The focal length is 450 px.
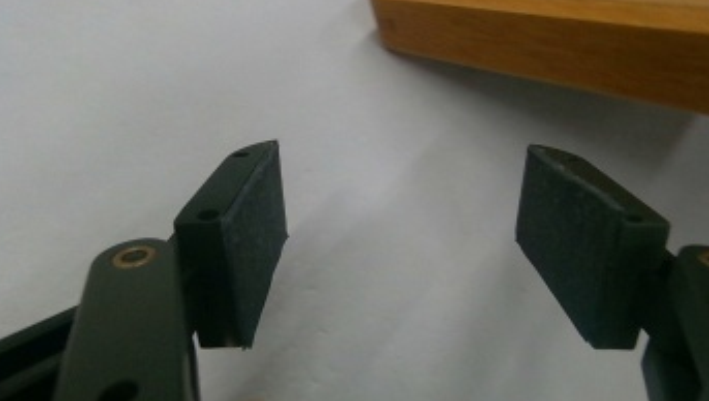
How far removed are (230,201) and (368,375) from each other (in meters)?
0.061

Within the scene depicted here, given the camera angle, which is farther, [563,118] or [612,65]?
[563,118]

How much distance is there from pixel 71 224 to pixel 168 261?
0.235 feet

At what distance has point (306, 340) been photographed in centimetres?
11.6

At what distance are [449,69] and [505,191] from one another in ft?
0.160

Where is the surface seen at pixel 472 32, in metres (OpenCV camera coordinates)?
(0.033, -0.048, 0.124)

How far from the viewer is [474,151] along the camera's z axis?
142 mm

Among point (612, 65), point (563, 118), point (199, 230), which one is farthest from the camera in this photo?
point (563, 118)

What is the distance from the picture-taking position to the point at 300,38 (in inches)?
6.14

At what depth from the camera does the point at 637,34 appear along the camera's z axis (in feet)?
0.310

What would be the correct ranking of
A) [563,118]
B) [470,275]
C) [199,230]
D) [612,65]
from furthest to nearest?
[563,118], [470,275], [612,65], [199,230]

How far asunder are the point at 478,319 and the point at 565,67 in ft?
0.229

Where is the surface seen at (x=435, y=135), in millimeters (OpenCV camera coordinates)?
(26, -21, 143)

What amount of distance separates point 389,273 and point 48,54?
129 mm

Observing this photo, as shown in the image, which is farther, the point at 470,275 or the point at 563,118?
the point at 563,118

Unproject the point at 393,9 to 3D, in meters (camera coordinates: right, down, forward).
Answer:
(0.012, -0.060, 0.138)

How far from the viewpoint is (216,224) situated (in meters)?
0.073

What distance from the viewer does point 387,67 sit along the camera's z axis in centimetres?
15.4

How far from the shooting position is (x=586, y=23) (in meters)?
0.101

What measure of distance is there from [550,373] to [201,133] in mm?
120

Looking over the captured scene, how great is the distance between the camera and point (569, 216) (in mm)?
81

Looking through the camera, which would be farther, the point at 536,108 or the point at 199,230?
the point at 536,108

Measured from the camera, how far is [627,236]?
6.7cm
